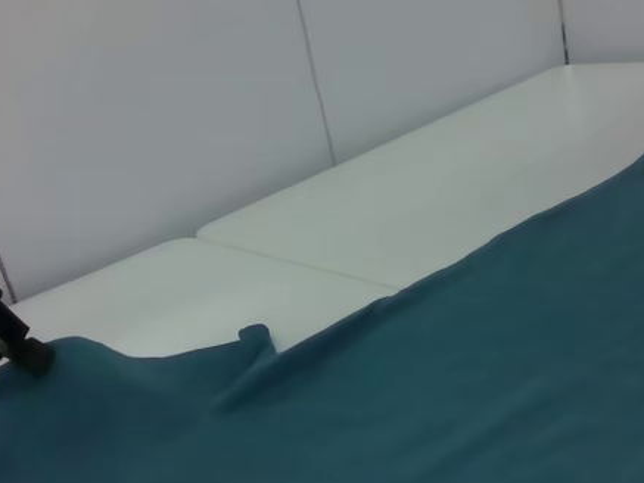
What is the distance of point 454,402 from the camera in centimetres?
48.8

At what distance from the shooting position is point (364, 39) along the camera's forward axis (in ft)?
3.323

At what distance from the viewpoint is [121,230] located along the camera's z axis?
2.914 ft

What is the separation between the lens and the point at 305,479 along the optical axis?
1.461ft

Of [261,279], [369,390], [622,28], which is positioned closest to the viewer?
[369,390]

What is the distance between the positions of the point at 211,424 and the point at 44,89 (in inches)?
17.30

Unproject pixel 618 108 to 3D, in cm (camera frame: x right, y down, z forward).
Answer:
(31.6, -14.2, 97.2)

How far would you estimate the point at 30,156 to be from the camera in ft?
2.693

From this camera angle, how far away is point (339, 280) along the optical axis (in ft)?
2.287

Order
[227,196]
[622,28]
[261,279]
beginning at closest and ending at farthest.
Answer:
[261,279] < [227,196] < [622,28]

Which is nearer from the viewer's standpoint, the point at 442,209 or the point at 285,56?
the point at 442,209

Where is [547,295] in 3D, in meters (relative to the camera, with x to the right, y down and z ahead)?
(0.147, 0.035, 0.589)

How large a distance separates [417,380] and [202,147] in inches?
18.72

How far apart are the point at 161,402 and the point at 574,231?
0.333 meters

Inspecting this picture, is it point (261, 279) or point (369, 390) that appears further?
point (261, 279)

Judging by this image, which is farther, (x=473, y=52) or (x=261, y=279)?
(x=473, y=52)

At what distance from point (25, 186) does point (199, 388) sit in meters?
0.356

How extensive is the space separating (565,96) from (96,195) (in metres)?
0.561

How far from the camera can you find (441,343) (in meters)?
0.556

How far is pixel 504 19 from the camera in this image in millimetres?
1129

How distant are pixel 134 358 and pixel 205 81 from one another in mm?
374

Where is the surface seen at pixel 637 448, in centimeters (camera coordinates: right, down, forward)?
(14.6, 9.6, 41.8)

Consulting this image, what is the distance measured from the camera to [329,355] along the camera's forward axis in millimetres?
567
